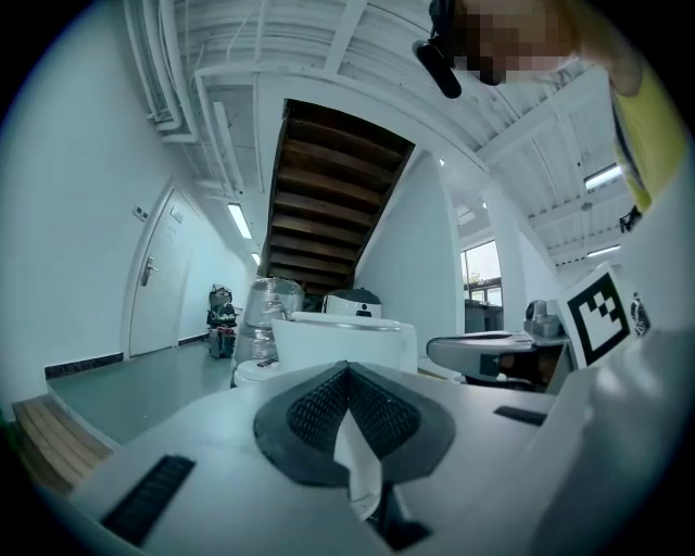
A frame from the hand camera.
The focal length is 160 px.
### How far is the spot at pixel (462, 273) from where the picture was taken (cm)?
103.7 centimeters

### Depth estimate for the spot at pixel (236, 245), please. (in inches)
152.9 inches

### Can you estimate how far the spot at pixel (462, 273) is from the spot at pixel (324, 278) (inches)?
77.3 inches

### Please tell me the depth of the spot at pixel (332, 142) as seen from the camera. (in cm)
135.8 centimeters

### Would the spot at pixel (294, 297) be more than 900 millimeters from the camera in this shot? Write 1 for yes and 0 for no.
1

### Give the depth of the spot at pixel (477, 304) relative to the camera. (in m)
1.275 meters

